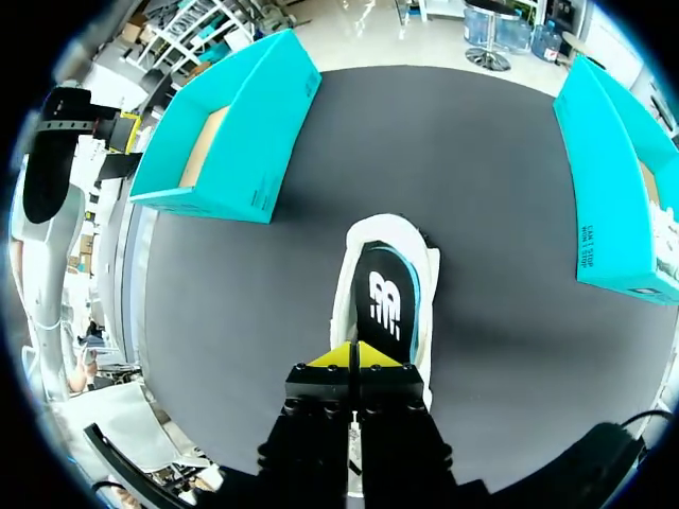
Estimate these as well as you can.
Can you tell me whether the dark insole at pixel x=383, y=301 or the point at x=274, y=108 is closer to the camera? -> the dark insole at pixel x=383, y=301
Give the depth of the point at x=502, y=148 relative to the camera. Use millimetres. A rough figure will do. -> 222 mm
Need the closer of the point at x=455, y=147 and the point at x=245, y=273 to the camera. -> the point at x=455, y=147
